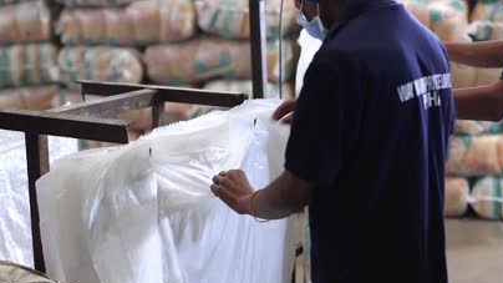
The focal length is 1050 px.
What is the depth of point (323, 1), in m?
2.432
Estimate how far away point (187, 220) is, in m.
2.751
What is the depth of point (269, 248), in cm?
300.6
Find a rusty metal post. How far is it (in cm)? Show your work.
Location: (34, 175)
Edges: (35, 134), (39, 271)
Apparent size = sqrt((39 - 35)^2 + (271 - 134)^2) = 137 px
Physical size: about 36.8 cm
Depth = focal length * physical size / apparent size = 1050 * 36.8 / 137 = 282.0 cm
